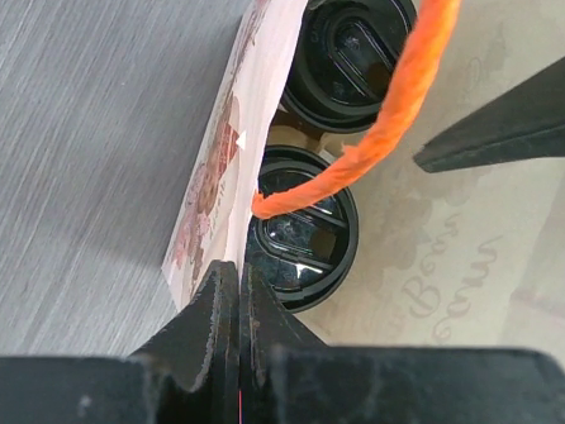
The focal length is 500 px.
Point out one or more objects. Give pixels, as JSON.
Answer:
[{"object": "orange cord handles", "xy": [412, 71]}]

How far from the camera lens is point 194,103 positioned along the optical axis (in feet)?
1.235

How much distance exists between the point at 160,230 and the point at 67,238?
0.068 metres

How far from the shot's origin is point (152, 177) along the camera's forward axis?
1.217ft

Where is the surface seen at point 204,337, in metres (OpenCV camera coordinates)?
(-0.014, 0.022, 0.088)

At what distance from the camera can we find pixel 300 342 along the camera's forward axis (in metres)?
0.087

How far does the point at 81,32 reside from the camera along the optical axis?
0.349m

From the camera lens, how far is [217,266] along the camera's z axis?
0.453ft

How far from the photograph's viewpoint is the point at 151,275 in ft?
1.234

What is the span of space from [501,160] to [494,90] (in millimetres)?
133

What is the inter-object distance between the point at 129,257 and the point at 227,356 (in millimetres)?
304

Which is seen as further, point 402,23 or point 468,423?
point 402,23

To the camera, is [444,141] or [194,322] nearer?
[194,322]

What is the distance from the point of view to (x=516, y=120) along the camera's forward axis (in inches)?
5.38

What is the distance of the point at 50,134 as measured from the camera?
0.347m

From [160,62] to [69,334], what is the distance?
0.215m

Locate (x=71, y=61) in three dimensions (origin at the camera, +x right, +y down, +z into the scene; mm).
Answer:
(-152, -109, 348)

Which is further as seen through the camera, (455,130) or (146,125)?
(146,125)
